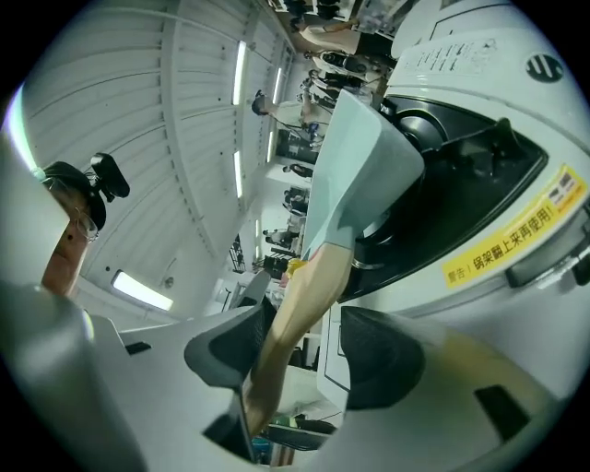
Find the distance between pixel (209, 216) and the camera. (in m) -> 3.2m
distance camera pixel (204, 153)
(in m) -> 2.3m
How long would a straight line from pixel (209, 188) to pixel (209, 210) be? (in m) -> 0.6m
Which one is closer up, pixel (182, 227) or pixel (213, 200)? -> Pixel (182, 227)
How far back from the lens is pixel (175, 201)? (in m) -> 2.0m
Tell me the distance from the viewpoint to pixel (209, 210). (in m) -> 3.2m
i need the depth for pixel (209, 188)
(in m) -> 2.9m
